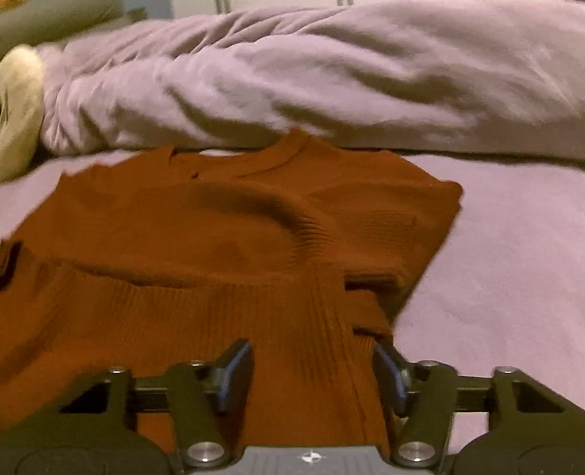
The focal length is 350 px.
What's the difference between how far the surface at [223, 306] is and how far the surface at [301, 410] is from the camera?
(a) 2 centimeters
(b) 5 centimeters
(c) 3 centimeters
(d) 1 centimeter
Answer: b
What's the difference between how far the surface at [411, 147] is and how far the surface at [501, 380] is from the camera?
(a) 27 centimeters
(b) 10 centimeters
(c) 16 centimeters
(d) 45 centimeters
Answer: a
What's the difference between how far the surface at [545, 175] is and how far the surface at [292, 207] is from the camera?
(a) 4 centimeters
(b) 7 centimeters
Answer: a
What's the distance from my viewpoint to the surface at [60, 98]?
(a) 35 centimeters
(b) 56 centimeters
Answer: b
Distance from the surface at [501, 380] to the surface at [223, 306]?
(a) 2 centimeters
(b) 13 centimeters
(c) 6 centimeters
(d) 3 centimeters
Answer: b
